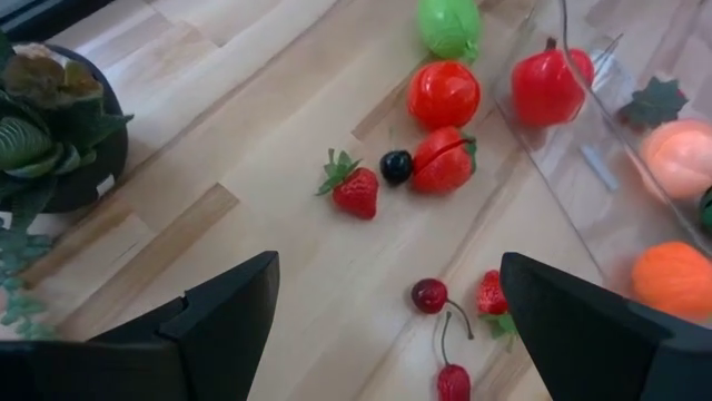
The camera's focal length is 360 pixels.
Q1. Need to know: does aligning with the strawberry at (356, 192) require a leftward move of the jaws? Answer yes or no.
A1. yes

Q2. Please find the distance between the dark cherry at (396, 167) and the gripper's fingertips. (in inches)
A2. 6.1 inches

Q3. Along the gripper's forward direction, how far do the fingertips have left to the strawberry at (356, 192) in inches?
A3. 5.2 inches

